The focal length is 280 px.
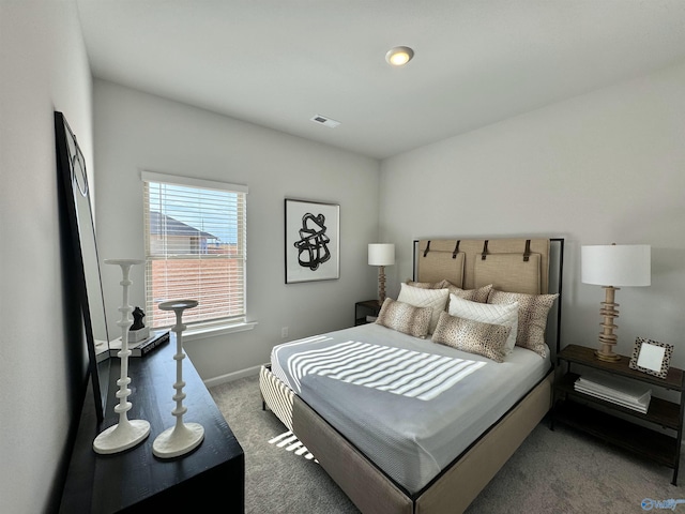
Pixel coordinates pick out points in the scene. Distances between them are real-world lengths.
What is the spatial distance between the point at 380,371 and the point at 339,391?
14.6 inches

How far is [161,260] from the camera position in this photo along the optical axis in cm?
267

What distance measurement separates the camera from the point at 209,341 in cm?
292

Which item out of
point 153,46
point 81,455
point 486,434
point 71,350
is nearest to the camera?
point 81,455

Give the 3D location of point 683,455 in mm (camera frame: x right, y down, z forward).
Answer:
(2475, 1441, 2061)

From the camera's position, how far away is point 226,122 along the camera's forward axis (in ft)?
9.74

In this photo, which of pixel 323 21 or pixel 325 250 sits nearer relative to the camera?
pixel 323 21

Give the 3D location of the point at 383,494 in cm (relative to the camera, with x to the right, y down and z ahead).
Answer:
(19, 110, 132)

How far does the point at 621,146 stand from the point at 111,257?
4385 millimetres

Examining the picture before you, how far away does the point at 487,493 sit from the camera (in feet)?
5.64

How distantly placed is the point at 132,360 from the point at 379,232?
3.46 metres

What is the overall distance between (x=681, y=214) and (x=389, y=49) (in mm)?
2471

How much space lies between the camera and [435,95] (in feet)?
8.38

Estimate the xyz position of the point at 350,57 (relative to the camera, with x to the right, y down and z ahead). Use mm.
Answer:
(58, -1442, 2051)

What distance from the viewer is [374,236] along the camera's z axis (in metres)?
4.41

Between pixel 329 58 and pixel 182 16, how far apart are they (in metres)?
0.94

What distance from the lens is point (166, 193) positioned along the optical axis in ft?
8.74

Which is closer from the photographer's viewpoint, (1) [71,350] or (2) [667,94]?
(1) [71,350]

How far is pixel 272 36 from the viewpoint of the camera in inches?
73.5

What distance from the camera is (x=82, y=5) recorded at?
166cm

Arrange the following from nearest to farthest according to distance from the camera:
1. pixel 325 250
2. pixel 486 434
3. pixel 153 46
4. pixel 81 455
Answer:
pixel 81 455 → pixel 486 434 → pixel 153 46 → pixel 325 250

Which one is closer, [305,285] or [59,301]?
[59,301]

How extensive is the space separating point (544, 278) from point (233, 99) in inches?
133
